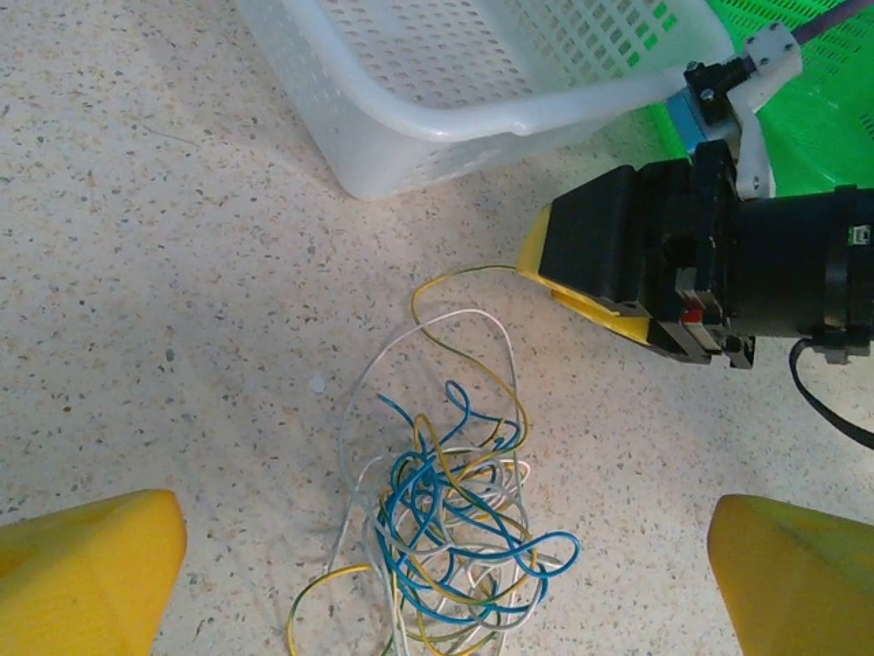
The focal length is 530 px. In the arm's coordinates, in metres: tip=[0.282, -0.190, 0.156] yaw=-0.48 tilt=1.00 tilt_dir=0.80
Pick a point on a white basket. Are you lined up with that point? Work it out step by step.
White basket: at (384, 122)
Going straight down, the gripper lands at: (297, 561)
Gap right in the image ≈ -0.006 m (measured in the arm's xy plane; from this camera angle, the point appears right of the landing spot)
Gap up in the image ≈ 0.139 m
Image right, in the arm's axes = (cos(yaw), sin(yaw)) = (cos(-0.48), sin(-0.48)) = (0.887, -0.462)
Image up, in the arm's axes = (-sin(yaw), cos(yaw)) = (0.462, 0.887)
Move = gap right × image right + gap up × image up = -0.006 × (0.887, -0.462) + 0.139 × (0.462, 0.887) = (0.059, 0.126) m
Target = tip + move = (0.282, -0.190) + (0.059, 0.126) = (0.341, -0.064) m
Length of the move = √(0.059² + 0.126²) = 0.139 m
Lined up (within 0.02 m)? 0.139 ≥ 0.02, so no
